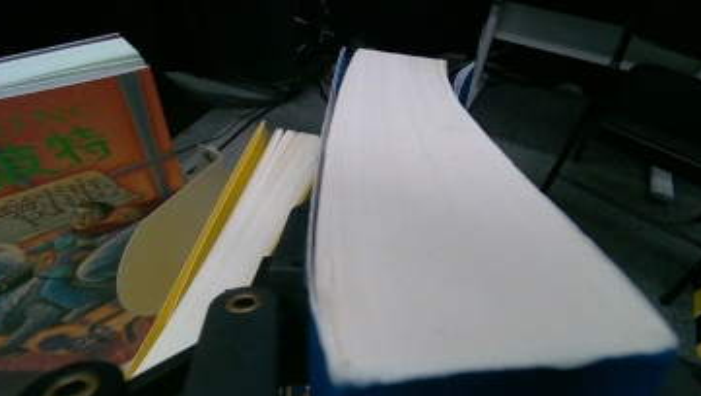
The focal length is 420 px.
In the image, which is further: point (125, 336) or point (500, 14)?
point (500, 14)

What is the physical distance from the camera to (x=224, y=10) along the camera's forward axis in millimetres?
1506

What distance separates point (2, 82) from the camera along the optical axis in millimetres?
179

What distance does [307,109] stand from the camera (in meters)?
1.688

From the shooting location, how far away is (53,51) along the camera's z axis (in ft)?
0.651

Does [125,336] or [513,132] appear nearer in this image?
[125,336]

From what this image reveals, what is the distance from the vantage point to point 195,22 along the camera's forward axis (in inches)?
60.82

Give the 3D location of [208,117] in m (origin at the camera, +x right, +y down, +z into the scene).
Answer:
(-0.543, -0.309, 1.623)

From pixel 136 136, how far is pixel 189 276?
11.9cm

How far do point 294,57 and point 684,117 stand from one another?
122.8 centimetres

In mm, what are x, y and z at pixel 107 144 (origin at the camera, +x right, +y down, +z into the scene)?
(-122, -27, 213)

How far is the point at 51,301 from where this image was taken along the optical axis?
0.257 meters

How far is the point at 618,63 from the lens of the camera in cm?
100.6

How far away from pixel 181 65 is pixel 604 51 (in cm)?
160.7

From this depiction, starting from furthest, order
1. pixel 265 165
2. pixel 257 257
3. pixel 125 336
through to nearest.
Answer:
pixel 125 336 > pixel 265 165 > pixel 257 257

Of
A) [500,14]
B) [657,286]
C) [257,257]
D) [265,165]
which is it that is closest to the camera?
[257,257]

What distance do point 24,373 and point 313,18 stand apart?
1647 mm

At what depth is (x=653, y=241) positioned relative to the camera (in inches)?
51.13

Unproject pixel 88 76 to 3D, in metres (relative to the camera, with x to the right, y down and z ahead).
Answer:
(-0.116, -0.054, 0.187)

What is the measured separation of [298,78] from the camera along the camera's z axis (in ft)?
5.473

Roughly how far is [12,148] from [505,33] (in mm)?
1756

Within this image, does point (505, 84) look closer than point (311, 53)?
No

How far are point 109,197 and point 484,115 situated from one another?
167.2 cm
